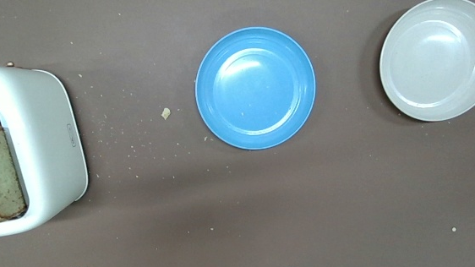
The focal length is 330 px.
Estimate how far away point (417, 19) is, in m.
0.534
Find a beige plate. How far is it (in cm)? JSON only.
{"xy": [433, 57], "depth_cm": 53.4}
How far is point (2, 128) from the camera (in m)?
0.409
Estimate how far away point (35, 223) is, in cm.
43.3
